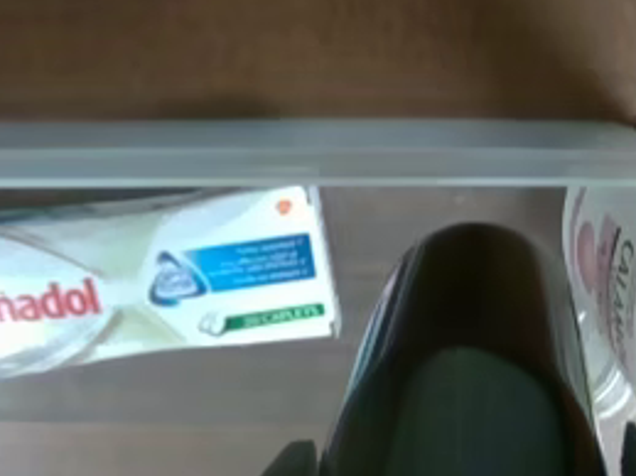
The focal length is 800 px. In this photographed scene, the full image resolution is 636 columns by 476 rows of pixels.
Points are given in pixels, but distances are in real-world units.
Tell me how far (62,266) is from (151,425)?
0.282 ft

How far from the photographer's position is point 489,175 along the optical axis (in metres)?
0.171

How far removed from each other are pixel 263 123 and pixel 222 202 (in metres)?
0.036

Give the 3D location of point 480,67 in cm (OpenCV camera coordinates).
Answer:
(5.3, -5.5, 25.1)

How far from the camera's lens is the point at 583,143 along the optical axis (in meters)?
0.243

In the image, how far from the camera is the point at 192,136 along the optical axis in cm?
26.3

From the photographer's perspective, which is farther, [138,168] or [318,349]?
[318,349]

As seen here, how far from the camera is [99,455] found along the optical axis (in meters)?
0.315

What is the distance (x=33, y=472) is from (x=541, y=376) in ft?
0.907

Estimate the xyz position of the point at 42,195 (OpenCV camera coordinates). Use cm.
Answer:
(-9.1, -1.5, 28.2)

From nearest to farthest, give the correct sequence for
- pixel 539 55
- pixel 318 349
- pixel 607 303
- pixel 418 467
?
pixel 418 467
pixel 607 303
pixel 539 55
pixel 318 349

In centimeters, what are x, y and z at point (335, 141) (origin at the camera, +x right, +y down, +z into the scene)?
(0.6, -3.2, 26.0)

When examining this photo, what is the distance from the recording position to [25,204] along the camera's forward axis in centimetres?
28.5

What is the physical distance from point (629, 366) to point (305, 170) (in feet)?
0.379

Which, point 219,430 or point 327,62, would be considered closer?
point 327,62

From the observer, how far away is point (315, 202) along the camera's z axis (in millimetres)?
239

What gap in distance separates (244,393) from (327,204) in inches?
3.13

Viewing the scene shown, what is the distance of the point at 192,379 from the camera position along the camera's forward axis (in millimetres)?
301

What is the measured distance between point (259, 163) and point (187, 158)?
2.4 cm

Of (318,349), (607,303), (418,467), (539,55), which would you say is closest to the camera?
(418,467)

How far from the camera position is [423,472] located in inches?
3.12

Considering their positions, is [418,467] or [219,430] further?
[219,430]

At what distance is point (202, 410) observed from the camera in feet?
1.000
